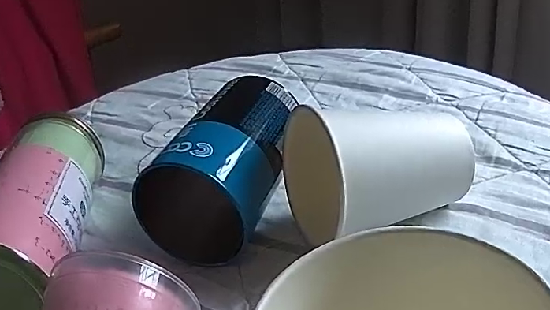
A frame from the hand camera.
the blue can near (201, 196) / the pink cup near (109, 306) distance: 8 cm
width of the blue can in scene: 6 cm
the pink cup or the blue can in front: The pink cup
